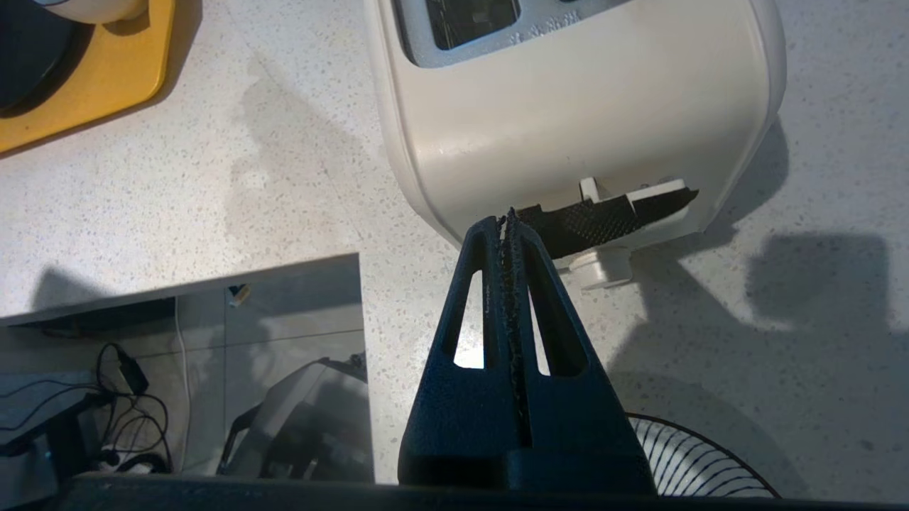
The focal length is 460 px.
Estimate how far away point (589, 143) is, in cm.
14.1
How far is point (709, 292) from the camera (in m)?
0.268
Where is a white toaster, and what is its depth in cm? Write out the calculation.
Position in the image: (559, 103)
Opposite edges: (385, 143), (758, 143)
Size in the image = 758 - 385 = 373 px
True size ≈ 12.3 cm
Distance = focal length × true size / size in the image = 460 × 12.3 / 373 = 15.2 cm
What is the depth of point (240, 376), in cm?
137.1
